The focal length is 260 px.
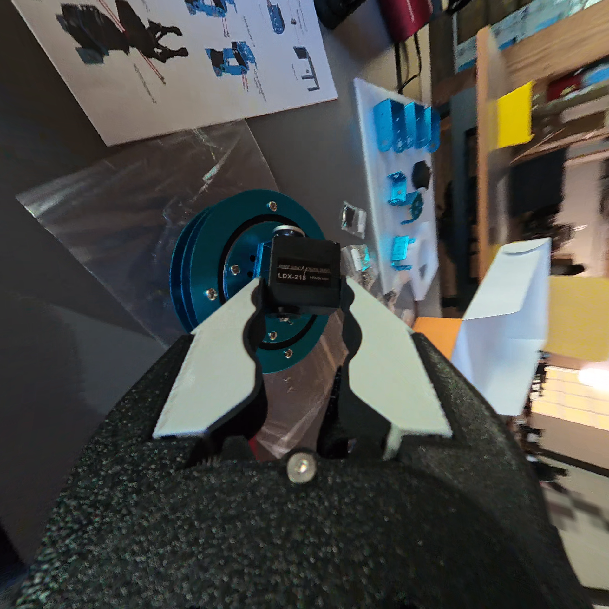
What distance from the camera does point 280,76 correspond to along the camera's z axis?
0.26 meters

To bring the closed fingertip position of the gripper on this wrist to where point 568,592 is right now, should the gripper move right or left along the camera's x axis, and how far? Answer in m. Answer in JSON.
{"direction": "right", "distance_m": 0.042}

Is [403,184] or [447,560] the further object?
[403,184]

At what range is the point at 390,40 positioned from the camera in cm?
41.7

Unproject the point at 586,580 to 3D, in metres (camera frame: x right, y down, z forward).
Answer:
(4.489, 4.403, 4.070)

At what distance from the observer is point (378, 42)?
15.39 inches

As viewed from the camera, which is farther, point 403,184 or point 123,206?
point 403,184

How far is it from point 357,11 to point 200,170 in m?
0.36

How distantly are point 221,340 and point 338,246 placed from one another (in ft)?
0.30

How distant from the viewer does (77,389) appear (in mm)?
158

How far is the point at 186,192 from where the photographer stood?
0.20 meters

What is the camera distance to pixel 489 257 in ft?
3.69

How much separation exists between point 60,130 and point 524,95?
153.9cm

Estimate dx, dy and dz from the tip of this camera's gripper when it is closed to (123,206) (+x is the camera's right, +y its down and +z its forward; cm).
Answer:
(-12.0, -5.0, 1.8)

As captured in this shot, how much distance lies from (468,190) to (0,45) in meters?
1.38

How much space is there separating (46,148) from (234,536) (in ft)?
0.69

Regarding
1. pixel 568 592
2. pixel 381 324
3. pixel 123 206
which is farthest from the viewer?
pixel 123 206

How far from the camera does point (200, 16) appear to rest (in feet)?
0.66

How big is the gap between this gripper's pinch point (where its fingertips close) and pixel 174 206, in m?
0.12

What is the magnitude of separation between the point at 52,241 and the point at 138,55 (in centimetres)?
13.8

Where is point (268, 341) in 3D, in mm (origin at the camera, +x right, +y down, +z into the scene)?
(-24, 25, 169)

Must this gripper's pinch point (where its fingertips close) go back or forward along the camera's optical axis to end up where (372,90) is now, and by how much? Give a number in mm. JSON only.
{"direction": "forward", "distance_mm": 225}

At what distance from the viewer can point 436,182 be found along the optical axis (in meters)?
2.78

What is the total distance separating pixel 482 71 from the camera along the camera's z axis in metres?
0.92

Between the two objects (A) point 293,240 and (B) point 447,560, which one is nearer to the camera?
(B) point 447,560

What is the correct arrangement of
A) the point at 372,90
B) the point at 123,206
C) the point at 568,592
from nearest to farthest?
the point at 568,592, the point at 123,206, the point at 372,90

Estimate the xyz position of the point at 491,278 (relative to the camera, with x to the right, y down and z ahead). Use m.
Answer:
(0.417, -0.059, 0.569)
